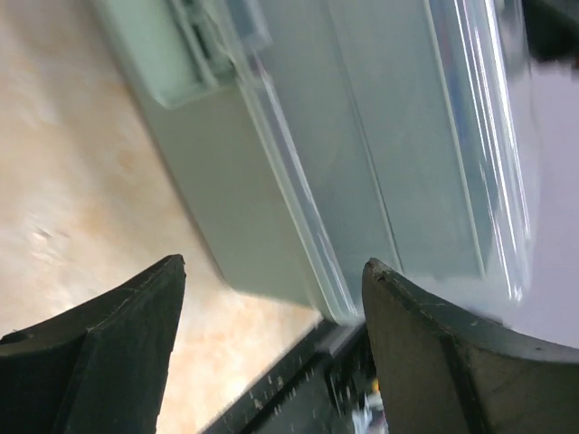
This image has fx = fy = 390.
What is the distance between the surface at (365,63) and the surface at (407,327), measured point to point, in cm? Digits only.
12.1
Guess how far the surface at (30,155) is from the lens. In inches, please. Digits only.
8.4
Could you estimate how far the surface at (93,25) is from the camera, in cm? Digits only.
24.9
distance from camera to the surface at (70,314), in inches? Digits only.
3.5
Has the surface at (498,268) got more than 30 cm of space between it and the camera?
no
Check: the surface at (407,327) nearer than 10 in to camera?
yes
